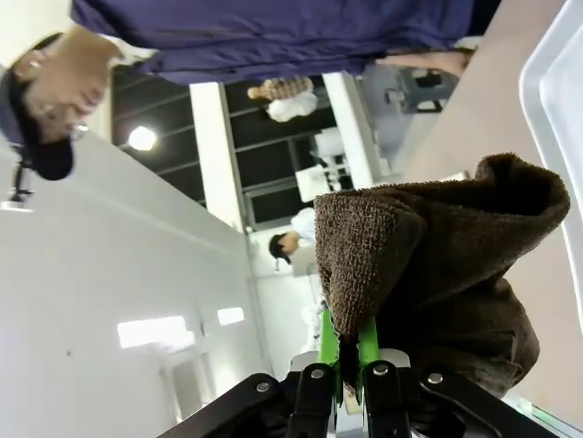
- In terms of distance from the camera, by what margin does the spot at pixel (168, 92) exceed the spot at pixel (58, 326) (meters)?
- Around 4.28 m
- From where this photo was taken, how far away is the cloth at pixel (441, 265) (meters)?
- Around 0.12 m
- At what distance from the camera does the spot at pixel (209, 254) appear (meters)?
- Around 4.42 m
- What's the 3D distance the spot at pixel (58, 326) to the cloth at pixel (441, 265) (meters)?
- Around 2.06 m
